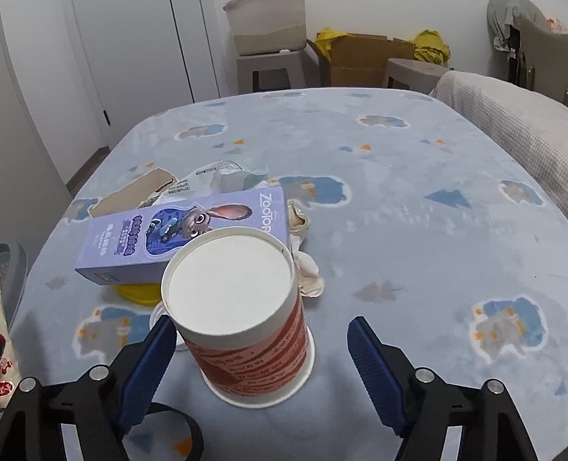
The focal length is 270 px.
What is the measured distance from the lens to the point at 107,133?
4.833 feet

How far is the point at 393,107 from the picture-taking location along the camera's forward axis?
44.7cm

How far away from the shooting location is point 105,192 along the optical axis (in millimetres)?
308

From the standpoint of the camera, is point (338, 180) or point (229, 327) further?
point (338, 180)

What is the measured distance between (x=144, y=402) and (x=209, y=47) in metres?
1.560

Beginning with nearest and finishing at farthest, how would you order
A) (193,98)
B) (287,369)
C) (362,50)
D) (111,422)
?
(111,422) < (287,369) < (362,50) < (193,98)

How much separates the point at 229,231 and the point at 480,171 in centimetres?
34.3

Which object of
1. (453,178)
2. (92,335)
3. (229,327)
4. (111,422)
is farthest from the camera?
(453,178)

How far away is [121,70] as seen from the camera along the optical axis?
119.3 cm

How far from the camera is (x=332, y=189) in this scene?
0.870ft

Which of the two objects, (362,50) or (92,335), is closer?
(92,335)

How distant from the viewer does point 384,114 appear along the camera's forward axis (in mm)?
415

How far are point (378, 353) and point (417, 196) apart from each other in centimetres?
21.2

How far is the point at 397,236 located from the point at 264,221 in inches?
4.99

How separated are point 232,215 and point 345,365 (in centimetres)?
10.9

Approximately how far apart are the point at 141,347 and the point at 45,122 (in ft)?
5.401

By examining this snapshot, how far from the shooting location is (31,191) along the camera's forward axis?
0.532m

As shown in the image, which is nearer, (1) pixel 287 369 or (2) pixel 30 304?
(1) pixel 287 369

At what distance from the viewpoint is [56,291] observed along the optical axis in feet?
0.627

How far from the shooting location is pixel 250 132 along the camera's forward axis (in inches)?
15.14

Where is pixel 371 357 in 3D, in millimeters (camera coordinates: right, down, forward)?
(32, 44, 86)

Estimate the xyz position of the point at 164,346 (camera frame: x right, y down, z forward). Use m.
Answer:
(-0.046, 0.044, 0.091)

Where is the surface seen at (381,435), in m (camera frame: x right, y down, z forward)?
(0.056, 0.108, 0.109)
